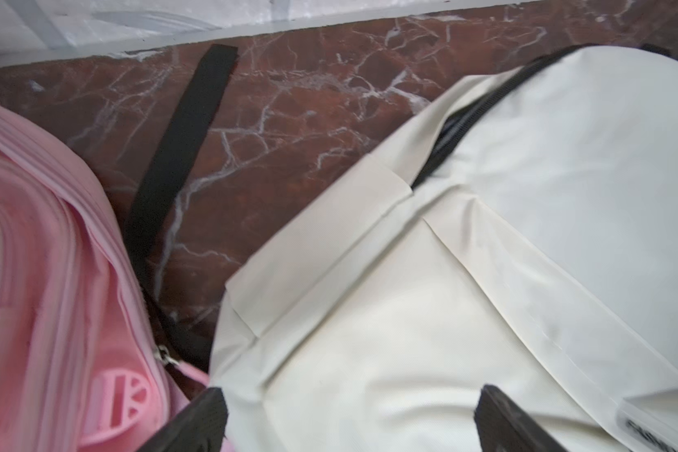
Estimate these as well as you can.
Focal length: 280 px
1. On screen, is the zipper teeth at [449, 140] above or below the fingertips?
Above.
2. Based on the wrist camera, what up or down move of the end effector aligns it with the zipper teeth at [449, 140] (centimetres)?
Up 5.7 cm.
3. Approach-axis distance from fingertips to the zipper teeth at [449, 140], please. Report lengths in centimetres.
Around 17.5 cm.
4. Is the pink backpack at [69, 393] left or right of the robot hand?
Left.
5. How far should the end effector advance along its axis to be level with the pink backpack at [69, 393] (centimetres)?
Around 3.5 cm.
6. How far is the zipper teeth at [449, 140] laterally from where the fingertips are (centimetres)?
Right 8.1 cm.
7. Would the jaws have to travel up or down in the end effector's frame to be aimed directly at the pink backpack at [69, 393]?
Down.
